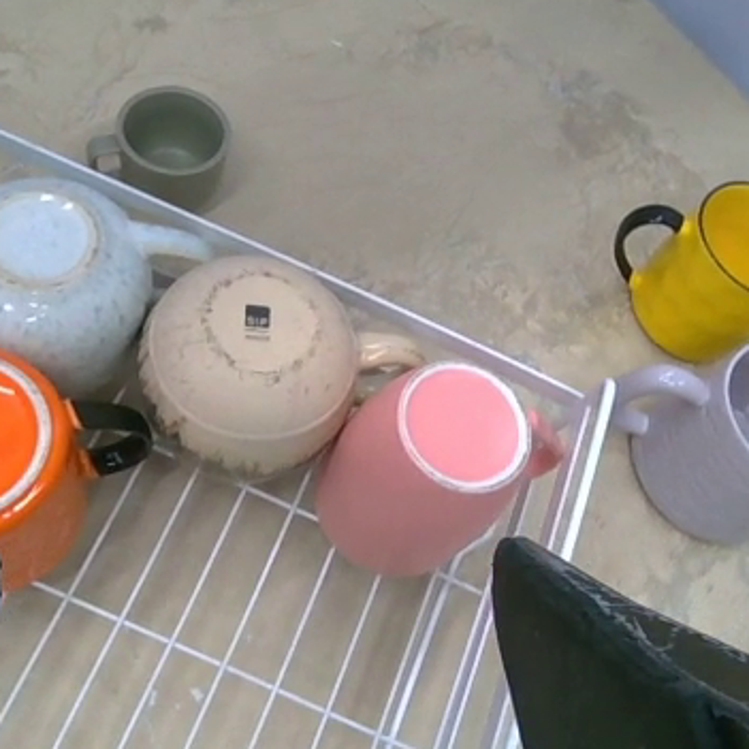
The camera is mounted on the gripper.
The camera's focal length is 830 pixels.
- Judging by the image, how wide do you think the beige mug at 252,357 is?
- 9.4 centimeters
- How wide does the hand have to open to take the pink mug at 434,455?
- 7.4 centimeters
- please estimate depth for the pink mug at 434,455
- 32.6 centimeters
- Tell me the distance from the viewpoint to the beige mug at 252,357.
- 34.3 centimeters
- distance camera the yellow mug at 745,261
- 51.8 centimeters
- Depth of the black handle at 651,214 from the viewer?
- 50.1 centimeters
